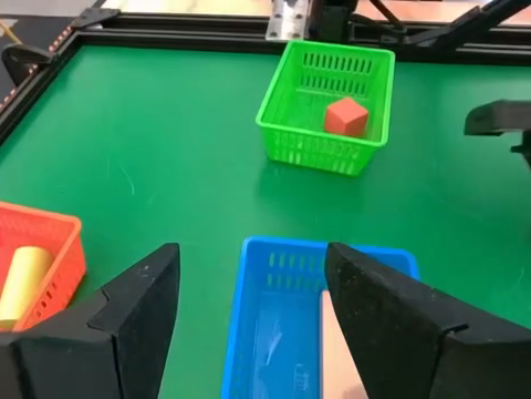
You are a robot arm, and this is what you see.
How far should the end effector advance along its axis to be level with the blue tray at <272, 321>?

5 in

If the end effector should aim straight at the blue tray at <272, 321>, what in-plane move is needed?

Right by 1 in; down by 5 in

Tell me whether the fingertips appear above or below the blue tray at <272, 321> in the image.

Above

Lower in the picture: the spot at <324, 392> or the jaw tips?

The spot at <324, 392>

